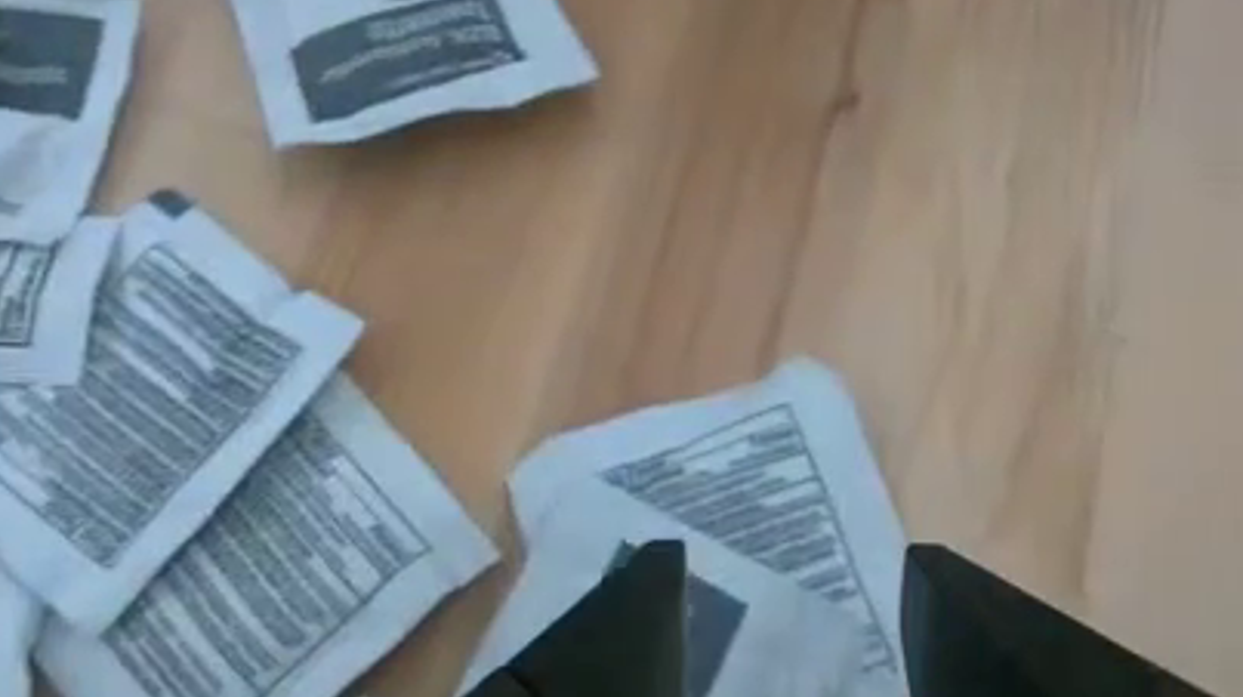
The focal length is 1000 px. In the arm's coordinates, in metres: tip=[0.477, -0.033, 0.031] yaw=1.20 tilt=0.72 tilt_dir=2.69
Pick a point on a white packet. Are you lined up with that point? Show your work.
White packet: at (747, 547)
Going straight down, the gripper lands at: (756, 625)
Error right in the image ≈ 0.000 m
Error up in the image ≈ 0.012 m
Image right, in the arm's axes = (cos(yaw), sin(yaw)) = (cos(1.20), sin(1.20)) = (0.362, 0.932)
Image up, in the arm's axes = (-sin(yaw), cos(yaw)) = (-0.932, 0.362)
Move = error right × image right + error up × image up = 0.000 × (0.362, 0.932) + 0.012 × (-0.932, 0.362) = (-0.011, 0.004) m
Target = tip + move = (0.477, -0.033) + (-0.011, 0.004) = (0.466, -0.029) m
Length of the move = √((-0.011)² + 0.004²) = 0.012 m
Lined up (within 0.02 m)? 0.012 < 0.02, so yes
